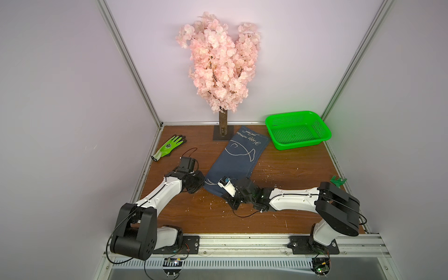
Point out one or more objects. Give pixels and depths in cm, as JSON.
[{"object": "aluminium front rail", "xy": [272, 246], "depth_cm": 76.0}, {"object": "green plastic basket", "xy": [295, 130], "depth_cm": 119.0}, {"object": "green black work glove", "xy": [177, 140], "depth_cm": 111.5}]
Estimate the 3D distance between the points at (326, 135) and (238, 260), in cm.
85.7
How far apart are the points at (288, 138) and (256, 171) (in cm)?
34.3
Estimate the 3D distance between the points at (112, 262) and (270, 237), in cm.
62.2
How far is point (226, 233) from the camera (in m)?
0.783
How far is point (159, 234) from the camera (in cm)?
52.7
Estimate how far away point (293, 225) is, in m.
0.812
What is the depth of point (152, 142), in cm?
119.5
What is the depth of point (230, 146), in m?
1.098
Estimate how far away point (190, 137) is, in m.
1.152
